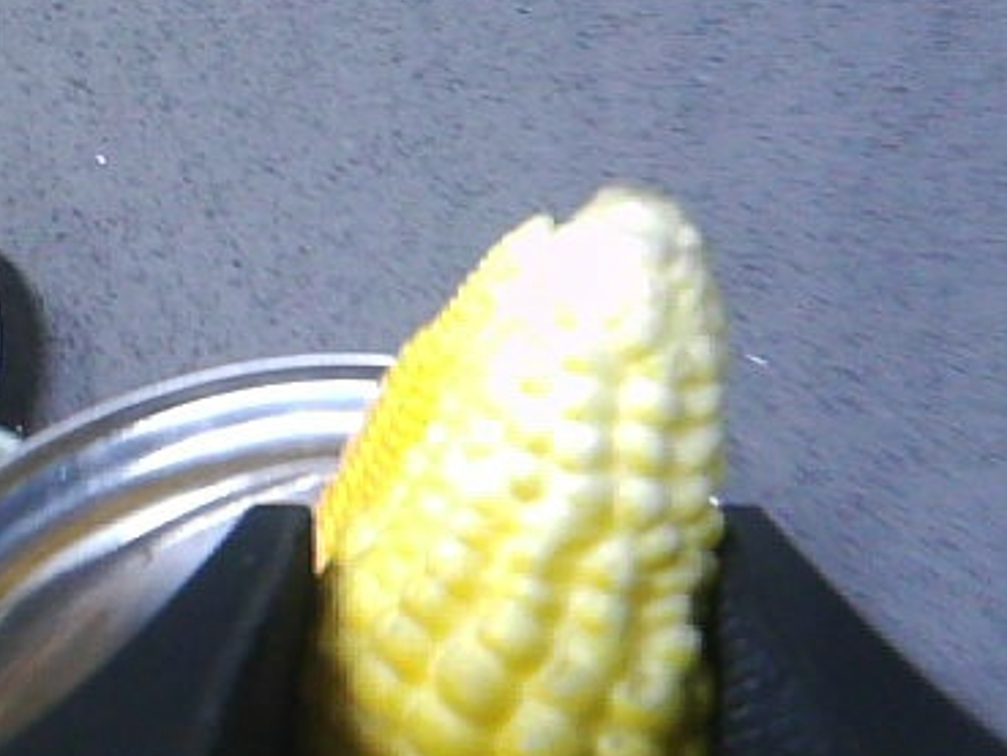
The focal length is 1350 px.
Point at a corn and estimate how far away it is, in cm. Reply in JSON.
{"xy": [519, 528], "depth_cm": 9.9}
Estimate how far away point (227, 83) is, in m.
0.547
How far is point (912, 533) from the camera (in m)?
0.410
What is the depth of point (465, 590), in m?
0.099
